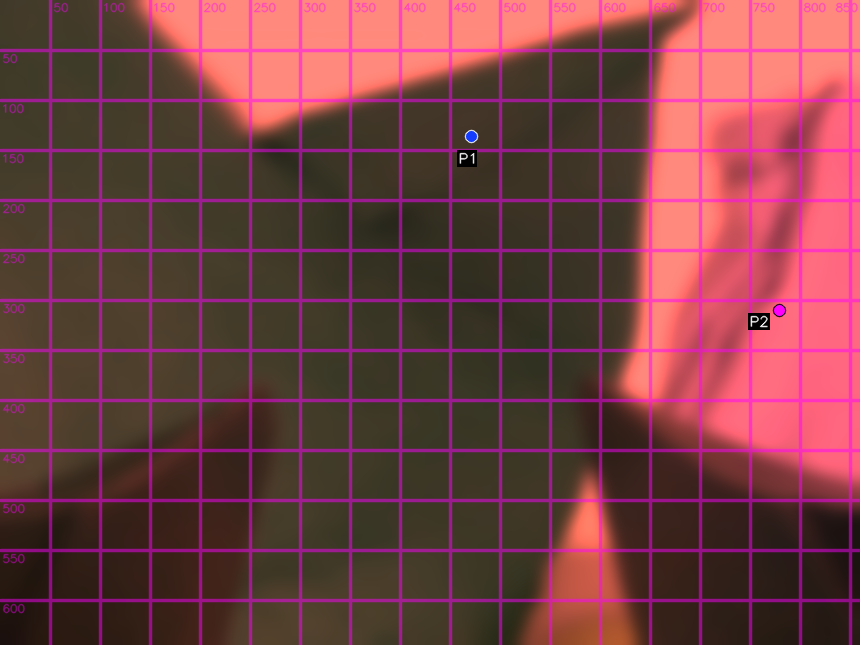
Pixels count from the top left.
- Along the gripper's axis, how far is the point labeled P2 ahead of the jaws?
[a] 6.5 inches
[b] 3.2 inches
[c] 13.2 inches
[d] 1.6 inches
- b
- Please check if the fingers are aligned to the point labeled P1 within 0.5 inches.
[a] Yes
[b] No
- b
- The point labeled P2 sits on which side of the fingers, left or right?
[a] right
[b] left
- a
